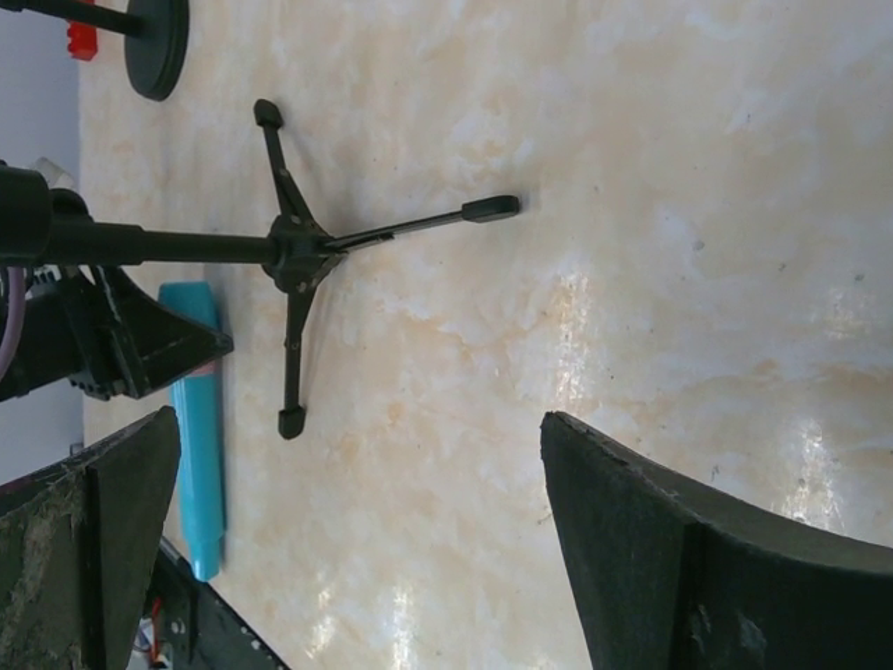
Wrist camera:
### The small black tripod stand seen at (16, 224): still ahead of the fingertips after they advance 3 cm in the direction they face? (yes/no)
yes

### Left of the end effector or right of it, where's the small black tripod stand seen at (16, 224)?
Hmm, left.

